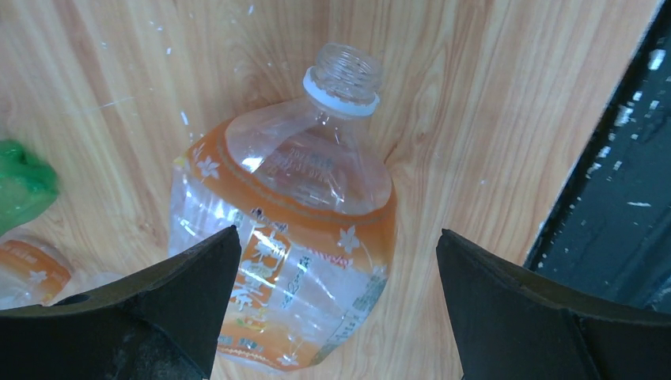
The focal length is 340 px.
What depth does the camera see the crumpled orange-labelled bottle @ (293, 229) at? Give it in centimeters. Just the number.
14.5

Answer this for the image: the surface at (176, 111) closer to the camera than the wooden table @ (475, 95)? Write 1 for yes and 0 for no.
0

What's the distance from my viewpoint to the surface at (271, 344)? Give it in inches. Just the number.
7.7

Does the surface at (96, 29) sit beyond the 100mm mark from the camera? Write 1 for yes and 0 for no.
1

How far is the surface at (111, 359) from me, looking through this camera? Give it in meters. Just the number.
0.064

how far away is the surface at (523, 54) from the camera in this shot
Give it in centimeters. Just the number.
14.1

